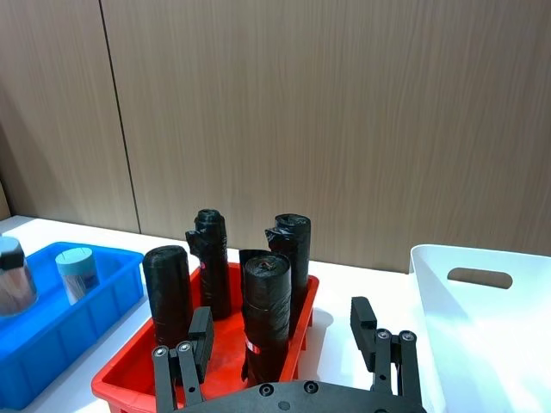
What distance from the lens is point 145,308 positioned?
0.52m

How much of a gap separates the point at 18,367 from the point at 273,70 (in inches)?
20.12

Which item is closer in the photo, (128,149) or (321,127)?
(321,127)

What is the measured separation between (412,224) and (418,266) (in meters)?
0.12

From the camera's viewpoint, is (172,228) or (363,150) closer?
(363,150)

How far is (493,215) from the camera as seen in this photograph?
20.59 inches

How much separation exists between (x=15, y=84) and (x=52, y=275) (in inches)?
17.63

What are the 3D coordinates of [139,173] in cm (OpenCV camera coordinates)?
(-28.0, -7.0, 70.6)

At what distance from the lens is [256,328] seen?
0.33m

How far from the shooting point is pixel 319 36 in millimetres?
513

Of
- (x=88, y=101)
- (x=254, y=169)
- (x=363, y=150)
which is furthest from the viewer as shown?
(x=88, y=101)

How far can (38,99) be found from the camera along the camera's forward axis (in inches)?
28.17

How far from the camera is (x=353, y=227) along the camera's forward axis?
0.60 metres

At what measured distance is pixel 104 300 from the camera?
1.514ft

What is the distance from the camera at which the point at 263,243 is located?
67.6cm

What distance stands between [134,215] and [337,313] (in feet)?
1.62

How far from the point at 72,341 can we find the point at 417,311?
41.1 centimetres

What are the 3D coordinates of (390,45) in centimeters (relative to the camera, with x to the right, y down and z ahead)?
(16.8, -23.4, 48.7)

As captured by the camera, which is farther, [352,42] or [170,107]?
[170,107]

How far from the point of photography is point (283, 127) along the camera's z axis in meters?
0.58

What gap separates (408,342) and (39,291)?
1.952 ft

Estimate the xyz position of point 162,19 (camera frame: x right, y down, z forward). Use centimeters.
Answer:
(-19.3, -32.4, 57.9)

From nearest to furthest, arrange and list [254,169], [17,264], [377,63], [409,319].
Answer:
1. [17,264]
2. [409,319]
3. [377,63]
4. [254,169]
